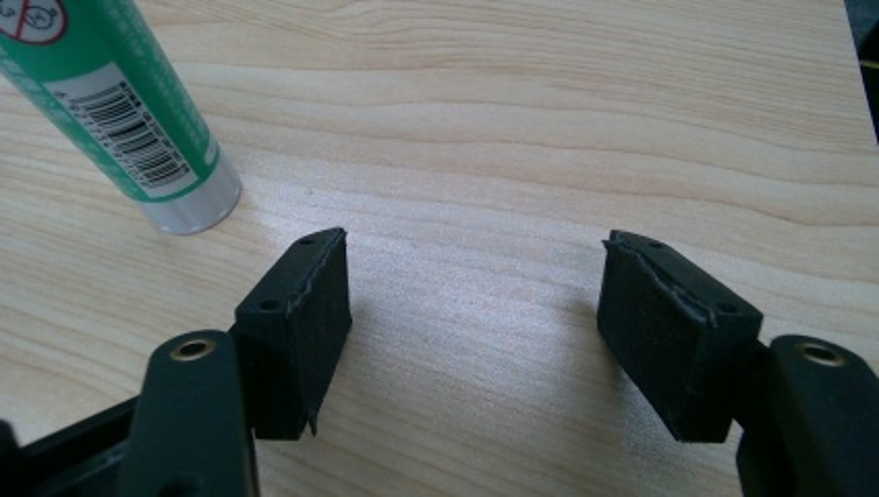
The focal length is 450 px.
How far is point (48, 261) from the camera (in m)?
0.11
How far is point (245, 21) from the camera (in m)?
0.16
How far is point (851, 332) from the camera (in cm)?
10.7
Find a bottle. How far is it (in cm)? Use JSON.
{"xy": [83, 61], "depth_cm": 7.6}
